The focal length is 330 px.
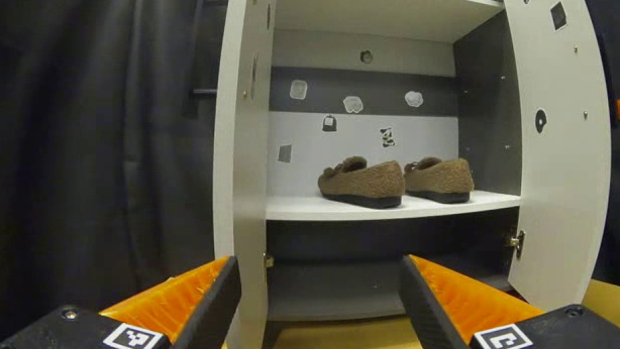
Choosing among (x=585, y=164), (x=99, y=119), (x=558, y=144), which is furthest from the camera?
(x=99, y=119)

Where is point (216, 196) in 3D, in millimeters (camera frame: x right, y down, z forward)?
(-68, 20, 231)

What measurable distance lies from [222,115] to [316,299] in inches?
18.12

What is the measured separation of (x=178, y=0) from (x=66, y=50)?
384mm

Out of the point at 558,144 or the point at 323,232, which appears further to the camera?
the point at 323,232

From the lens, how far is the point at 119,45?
67.1 centimetres

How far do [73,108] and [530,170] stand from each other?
93.8cm

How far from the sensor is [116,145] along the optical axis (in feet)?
2.308

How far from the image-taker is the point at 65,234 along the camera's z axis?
1.864 feet

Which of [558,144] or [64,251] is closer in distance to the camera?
[558,144]

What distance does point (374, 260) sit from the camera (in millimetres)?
773

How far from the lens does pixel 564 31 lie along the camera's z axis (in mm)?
332

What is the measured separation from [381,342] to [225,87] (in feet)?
2.018

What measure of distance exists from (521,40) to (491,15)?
0.140 m

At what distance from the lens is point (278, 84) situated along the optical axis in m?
0.739

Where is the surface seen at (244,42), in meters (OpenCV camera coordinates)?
(-0.053, -0.117, 0.232)

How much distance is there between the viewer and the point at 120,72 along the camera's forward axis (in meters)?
0.693

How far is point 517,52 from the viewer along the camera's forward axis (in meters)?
0.469

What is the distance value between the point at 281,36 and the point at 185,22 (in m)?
0.291

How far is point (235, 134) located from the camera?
0.754 ft

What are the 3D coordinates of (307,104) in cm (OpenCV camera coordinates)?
(-0.7, -18.9, 75.1)

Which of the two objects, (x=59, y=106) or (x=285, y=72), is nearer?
(x=59, y=106)

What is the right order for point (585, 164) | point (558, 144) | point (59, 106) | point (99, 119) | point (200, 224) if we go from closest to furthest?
1. point (585, 164)
2. point (558, 144)
3. point (59, 106)
4. point (99, 119)
5. point (200, 224)
